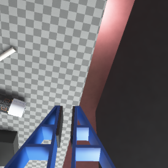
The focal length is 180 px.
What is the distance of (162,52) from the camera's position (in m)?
0.546

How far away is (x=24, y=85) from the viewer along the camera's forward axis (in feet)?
0.913

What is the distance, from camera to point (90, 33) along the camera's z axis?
229 mm

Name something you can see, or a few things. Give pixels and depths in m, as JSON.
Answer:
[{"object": "block", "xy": [6, 146], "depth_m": 0.325}, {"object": "battery", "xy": [7, 105], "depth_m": 0.273}]

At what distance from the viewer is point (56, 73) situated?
265 millimetres
